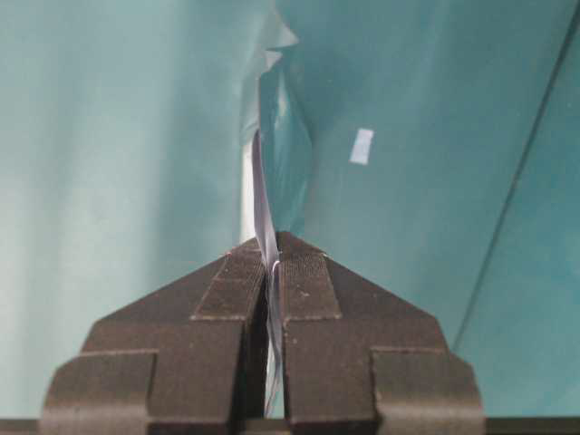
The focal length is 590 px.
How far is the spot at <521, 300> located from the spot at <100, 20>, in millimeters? Going straight from the spot at <521, 300> to the spot at <100, 20> covers 282mm.
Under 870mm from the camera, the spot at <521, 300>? Yes.
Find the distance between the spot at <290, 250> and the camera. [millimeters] Looking through the camera, the spot at <290, 250> is about 131mm away.
